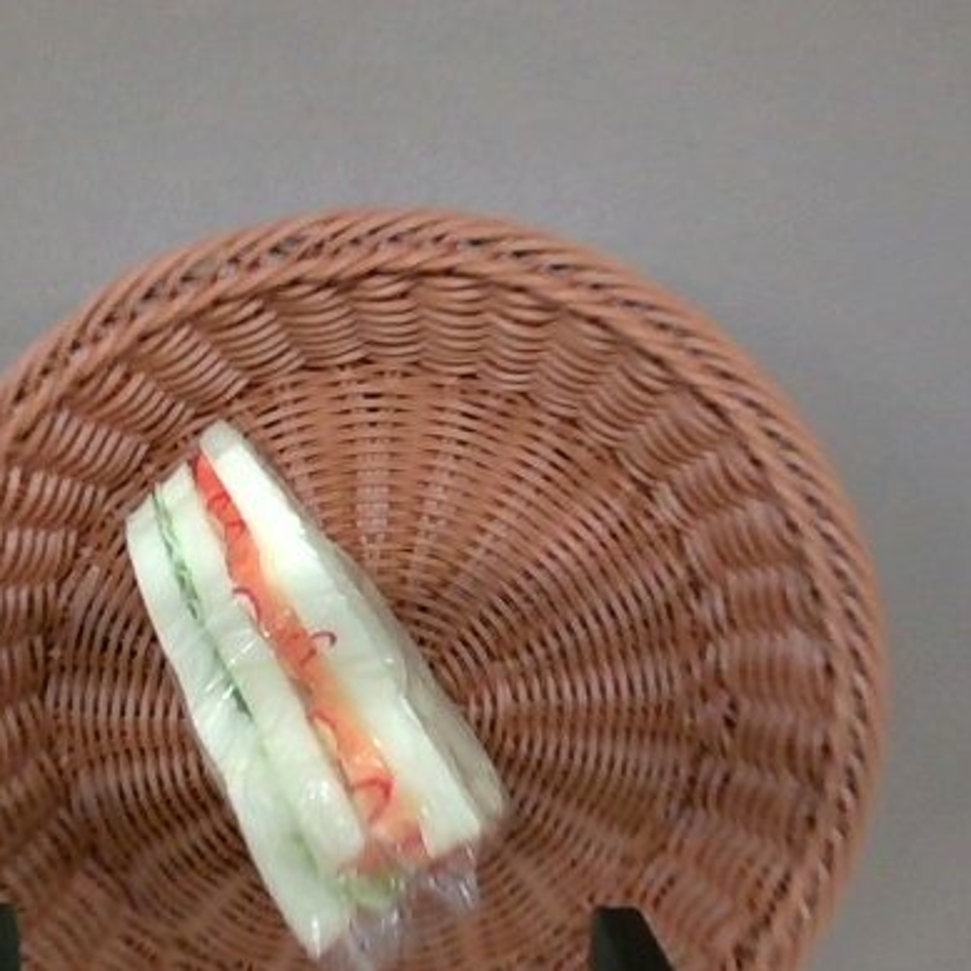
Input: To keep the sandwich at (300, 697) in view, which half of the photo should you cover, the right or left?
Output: Right.
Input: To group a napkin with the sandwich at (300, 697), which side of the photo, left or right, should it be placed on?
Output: Left.
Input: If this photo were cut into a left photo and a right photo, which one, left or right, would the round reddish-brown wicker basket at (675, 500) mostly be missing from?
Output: Left.
